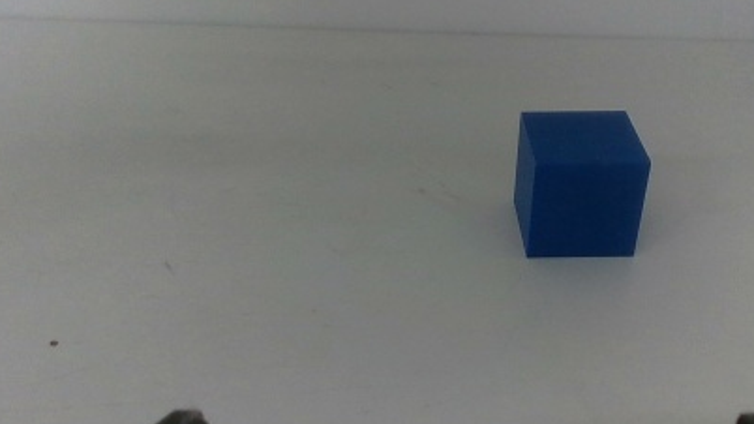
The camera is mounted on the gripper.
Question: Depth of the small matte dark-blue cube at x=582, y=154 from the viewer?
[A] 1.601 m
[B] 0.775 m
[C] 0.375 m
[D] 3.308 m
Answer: [C] 0.375 m

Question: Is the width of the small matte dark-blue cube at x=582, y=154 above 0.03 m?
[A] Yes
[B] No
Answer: [A] Yes

